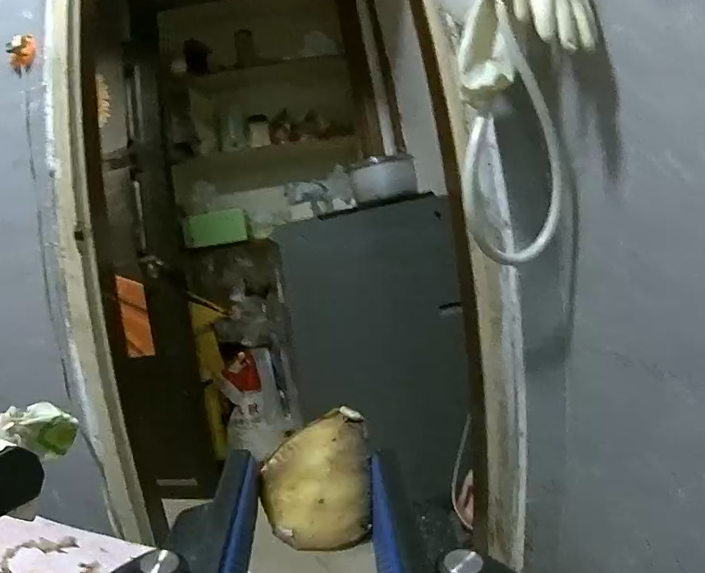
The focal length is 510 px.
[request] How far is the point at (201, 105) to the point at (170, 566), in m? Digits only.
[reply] 2.224
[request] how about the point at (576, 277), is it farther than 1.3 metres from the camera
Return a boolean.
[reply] false
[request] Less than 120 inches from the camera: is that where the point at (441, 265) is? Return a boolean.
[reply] true
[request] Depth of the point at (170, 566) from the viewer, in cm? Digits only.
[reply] 7.1
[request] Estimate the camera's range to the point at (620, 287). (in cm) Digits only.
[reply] 67.6
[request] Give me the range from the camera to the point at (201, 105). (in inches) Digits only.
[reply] 80.1
